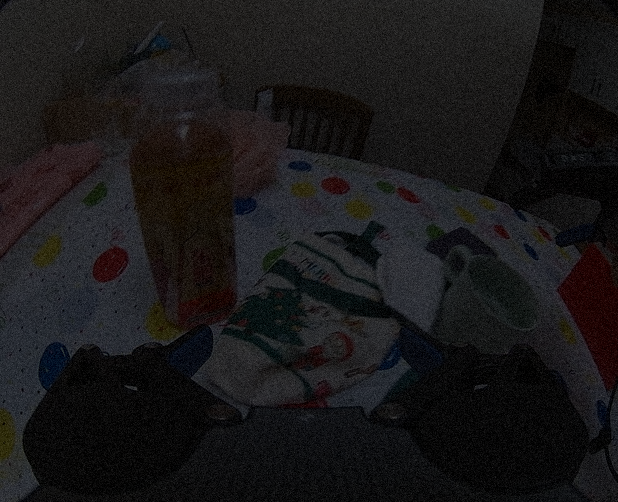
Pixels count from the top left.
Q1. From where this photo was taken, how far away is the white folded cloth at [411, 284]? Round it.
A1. about 10 in

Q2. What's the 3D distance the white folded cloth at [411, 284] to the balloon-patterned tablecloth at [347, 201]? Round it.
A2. about 8 in

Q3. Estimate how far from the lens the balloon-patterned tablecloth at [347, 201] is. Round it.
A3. about 16 in

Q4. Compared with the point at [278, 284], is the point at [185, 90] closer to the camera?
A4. yes

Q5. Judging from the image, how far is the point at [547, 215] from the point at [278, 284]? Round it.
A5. about 106 in

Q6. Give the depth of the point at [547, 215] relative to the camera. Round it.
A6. about 74 in

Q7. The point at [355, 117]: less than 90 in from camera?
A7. yes

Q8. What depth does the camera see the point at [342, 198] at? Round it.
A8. about 17 in

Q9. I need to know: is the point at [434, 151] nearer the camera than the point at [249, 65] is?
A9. no

